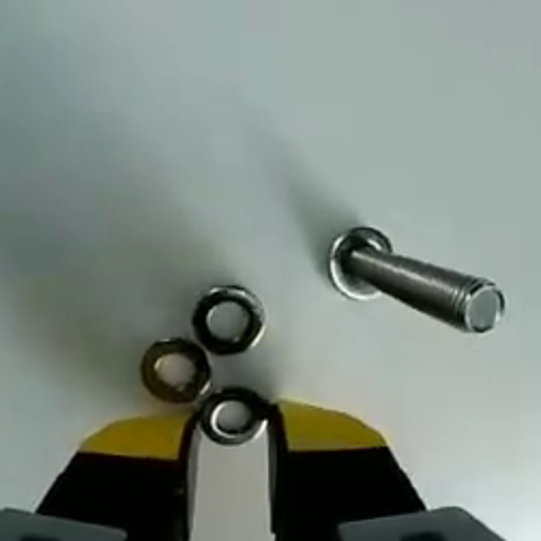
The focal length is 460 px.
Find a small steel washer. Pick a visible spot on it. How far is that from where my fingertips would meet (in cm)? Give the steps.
Where the fingertips would meet: pixel (247, 392), depth ~ 12.8 cm
Small steel washer: pixel (230, 293), depth ~ 11.9 cm
Ahead = object depth - fingertip depth = 11.9 - 12.8 = -0.9 cm
Right of the fingertips ~ -0.6 cm
Down from the fingertips ~ -3.2 cm
Distance = sqrt(ahead**2 + right**2 + down**2) = sqrt((-0.9)**2 + (-0.6)**2 + (-3.2)**2) = 3.4 cm
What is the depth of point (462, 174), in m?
0.126
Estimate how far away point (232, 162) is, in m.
0.121
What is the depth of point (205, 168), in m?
0.120
